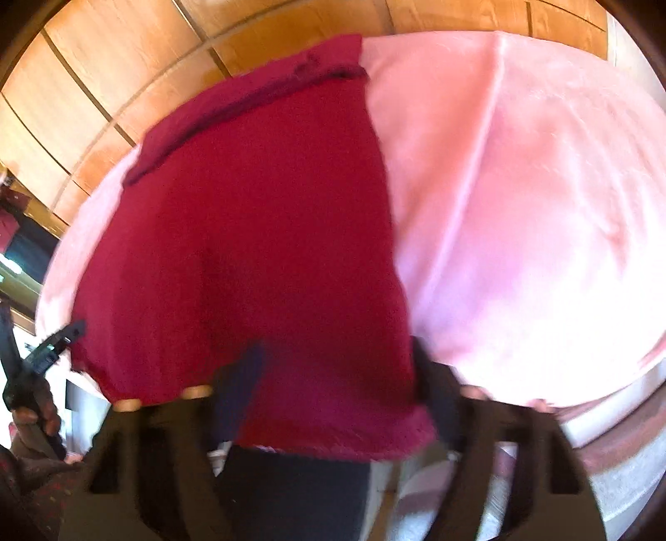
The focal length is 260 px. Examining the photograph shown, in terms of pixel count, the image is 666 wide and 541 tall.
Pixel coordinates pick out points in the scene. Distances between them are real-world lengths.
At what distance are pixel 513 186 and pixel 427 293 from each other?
0.094 metres

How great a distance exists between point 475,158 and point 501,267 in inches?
2.96

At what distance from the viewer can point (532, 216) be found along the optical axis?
11.9 centimetres

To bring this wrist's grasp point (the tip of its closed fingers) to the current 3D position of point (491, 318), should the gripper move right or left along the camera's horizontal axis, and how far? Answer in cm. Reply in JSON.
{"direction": "right", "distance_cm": 8.1}

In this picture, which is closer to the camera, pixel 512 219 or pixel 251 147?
pixel 512 219

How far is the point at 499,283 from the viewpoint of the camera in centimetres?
11.8

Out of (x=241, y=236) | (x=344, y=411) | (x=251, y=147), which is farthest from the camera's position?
(x=251, y=147)

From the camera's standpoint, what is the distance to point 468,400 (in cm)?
6.7

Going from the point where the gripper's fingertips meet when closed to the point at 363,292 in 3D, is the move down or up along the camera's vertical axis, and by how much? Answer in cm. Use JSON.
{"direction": "up", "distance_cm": 3.0}

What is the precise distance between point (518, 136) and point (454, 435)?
0.203 meters

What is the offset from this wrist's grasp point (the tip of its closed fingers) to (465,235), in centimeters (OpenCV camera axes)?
(7.3, -6.1, 0.1)

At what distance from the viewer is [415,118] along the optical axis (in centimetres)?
16.5

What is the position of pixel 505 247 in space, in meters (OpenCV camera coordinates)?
(0.097, -0.018, 0.121)

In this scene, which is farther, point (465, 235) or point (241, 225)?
point (241, 225)

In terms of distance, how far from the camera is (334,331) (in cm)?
12.4

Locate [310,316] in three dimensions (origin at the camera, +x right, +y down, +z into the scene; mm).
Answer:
(-12, 19, 131)

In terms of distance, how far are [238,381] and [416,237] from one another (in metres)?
0.112

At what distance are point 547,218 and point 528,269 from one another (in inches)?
1.59

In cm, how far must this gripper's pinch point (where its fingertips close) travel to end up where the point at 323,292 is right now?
3.1

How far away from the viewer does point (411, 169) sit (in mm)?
153

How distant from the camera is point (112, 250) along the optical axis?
23.2 centimetres

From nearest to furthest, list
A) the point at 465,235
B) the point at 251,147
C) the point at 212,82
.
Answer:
1. the point at 465,235
2. the point at 251,147
3. the point at 212,82

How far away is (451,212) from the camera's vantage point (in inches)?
5.14

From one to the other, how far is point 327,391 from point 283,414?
0.083 ft

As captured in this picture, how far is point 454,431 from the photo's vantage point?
63 millimetres

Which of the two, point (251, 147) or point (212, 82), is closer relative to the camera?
point (251, 147)

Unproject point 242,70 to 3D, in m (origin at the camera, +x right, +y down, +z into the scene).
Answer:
(-0.225, -0.516, 0.449)
